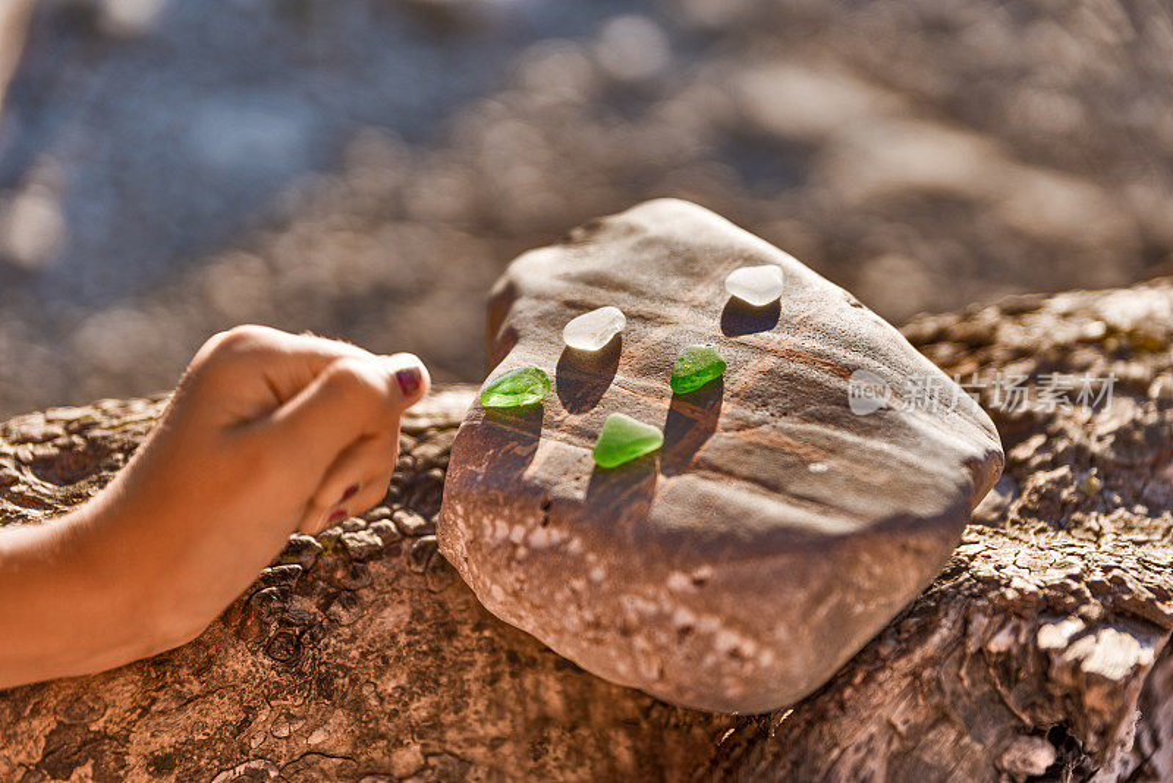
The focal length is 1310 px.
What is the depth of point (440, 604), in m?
0.49
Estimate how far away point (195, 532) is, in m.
0.43
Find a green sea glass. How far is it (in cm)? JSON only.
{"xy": [625, 440], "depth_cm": 43.4}
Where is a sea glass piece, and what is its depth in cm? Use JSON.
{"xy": [516, 389], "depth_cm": 46.3}
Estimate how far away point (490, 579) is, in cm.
44.8
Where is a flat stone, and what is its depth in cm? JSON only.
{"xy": [719, 478], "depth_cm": 42.6}
